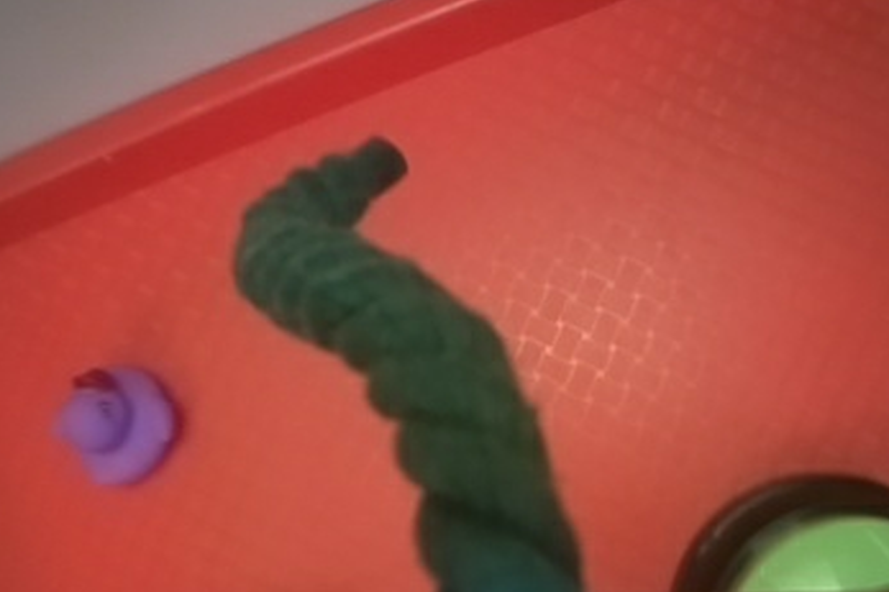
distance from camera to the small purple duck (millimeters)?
approx. 230 millimeters

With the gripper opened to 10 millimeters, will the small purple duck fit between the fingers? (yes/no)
no

